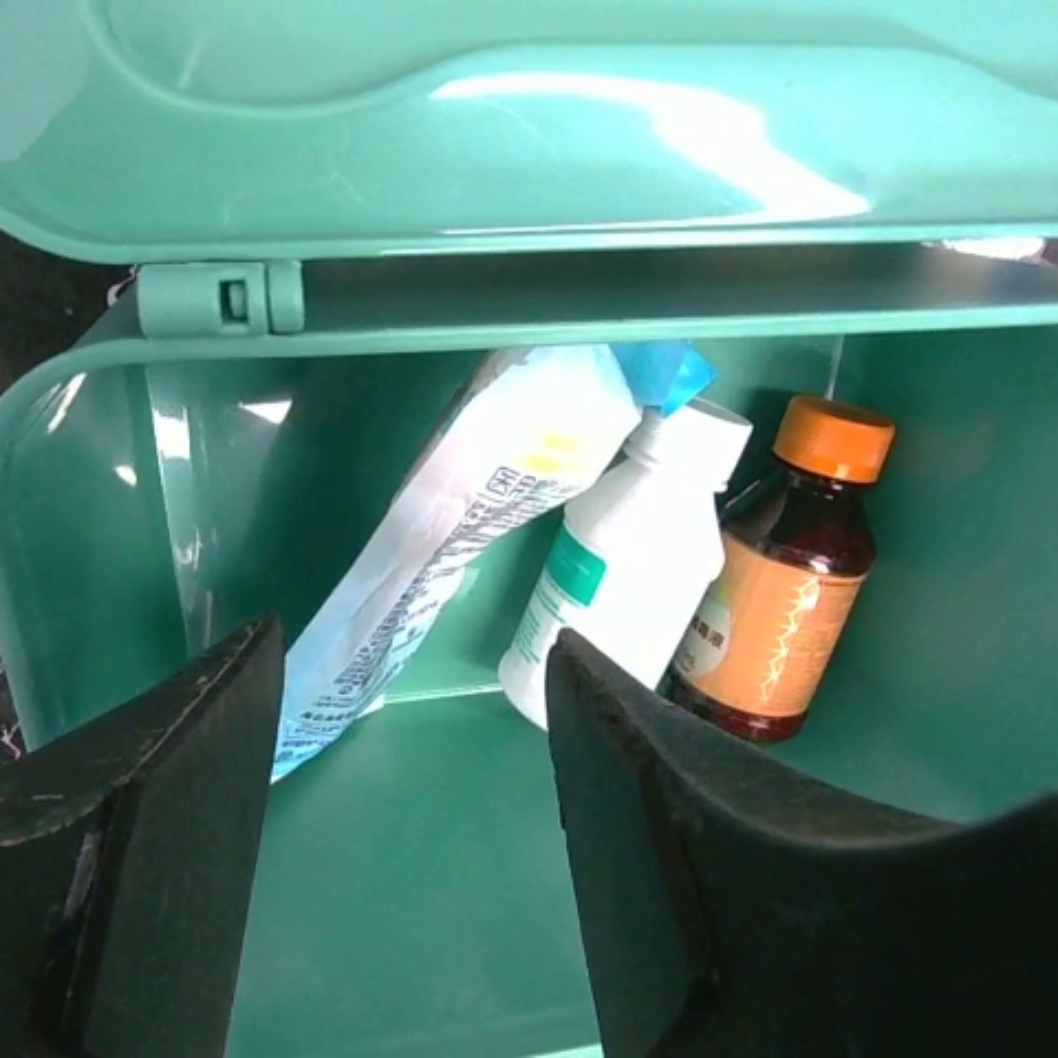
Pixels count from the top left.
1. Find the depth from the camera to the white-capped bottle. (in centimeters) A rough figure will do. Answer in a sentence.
From where the picture was taken, the white-capped bottle is about 23 cm away.
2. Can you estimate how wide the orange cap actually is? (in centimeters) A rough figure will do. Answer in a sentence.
A grasp on the orange cap requires a jaw opening of about 3 cm.
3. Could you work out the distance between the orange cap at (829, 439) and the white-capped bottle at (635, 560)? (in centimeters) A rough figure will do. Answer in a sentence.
The estimated distance from the white-capped bottle at (635, 560) to the orange cap at (829, 439) is 6 cm.
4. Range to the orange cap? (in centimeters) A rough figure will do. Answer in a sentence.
The camera depth at the orange cap is 23 cm.
